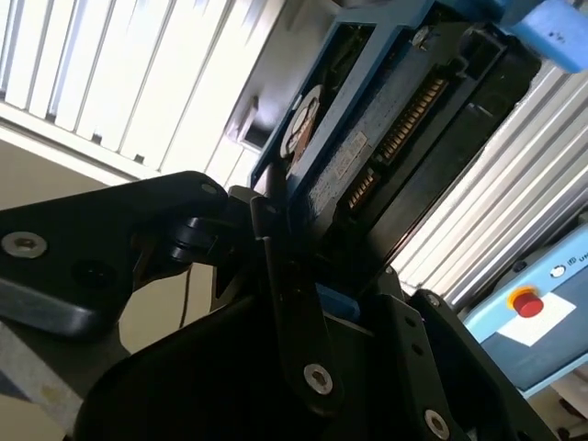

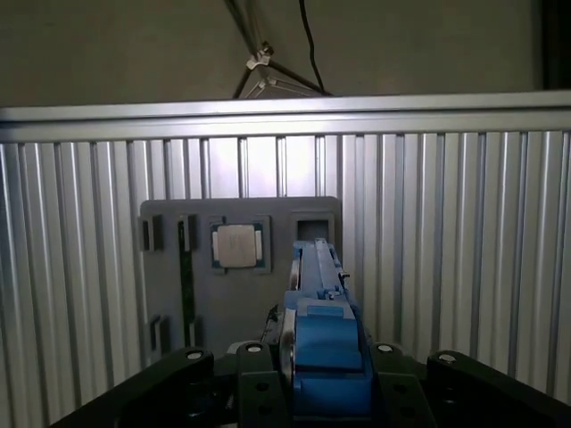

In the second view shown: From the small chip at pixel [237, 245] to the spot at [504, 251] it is 26.9cm.
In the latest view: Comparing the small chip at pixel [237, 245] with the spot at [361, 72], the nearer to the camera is the small chip at pixel [237, 245].
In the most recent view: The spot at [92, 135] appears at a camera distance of 36.8cm.
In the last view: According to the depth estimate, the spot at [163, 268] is 36.6cm from the camera.
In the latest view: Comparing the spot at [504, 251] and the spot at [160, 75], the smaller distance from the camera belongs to the spot at [504, 251].
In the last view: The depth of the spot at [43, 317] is 38.4cm.
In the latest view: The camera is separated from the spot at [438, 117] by 35.2cm.
